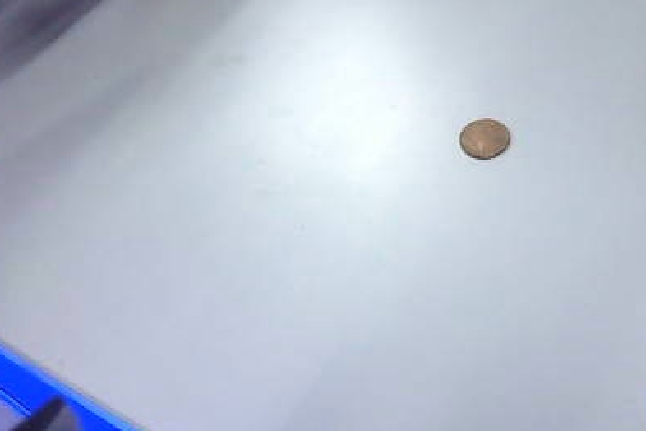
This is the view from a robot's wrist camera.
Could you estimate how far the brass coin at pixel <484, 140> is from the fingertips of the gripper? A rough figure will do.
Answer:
21 centimetres
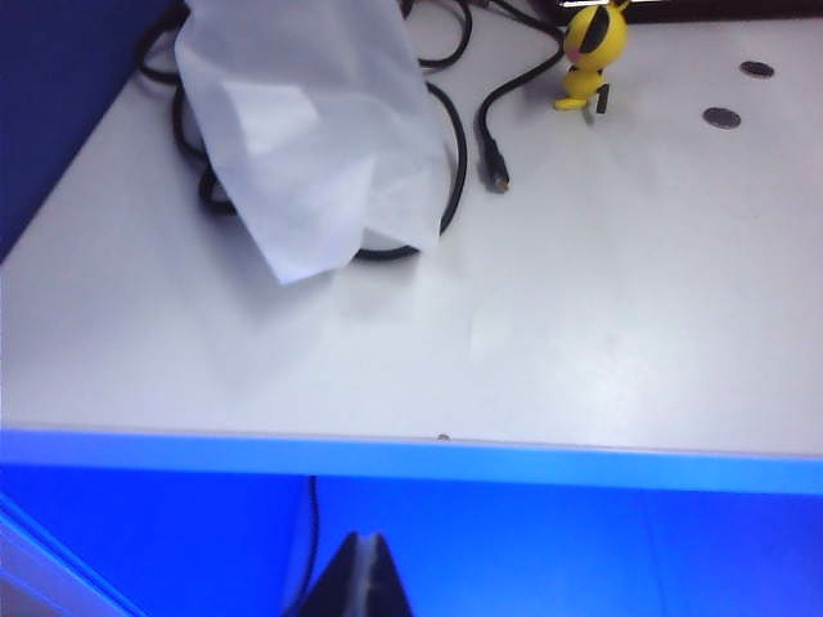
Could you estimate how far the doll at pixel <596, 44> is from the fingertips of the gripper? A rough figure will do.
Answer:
26 centimetres
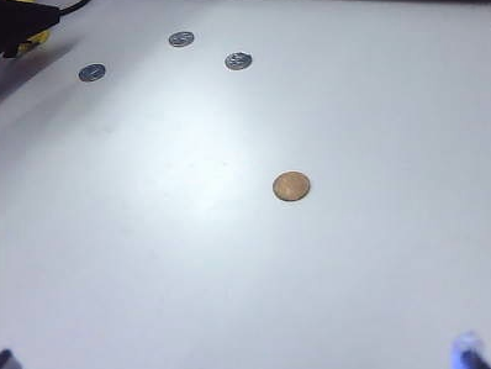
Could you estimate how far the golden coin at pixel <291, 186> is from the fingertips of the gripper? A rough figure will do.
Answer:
21 centimetres
